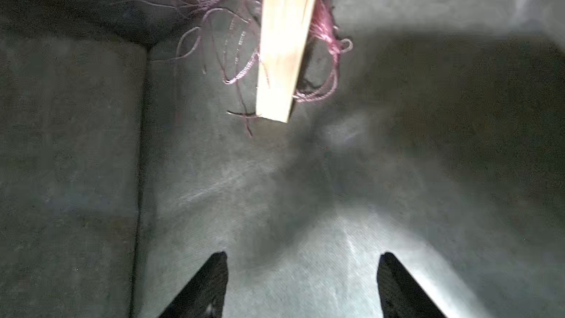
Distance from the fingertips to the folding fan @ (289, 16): 11.6 centimetres.
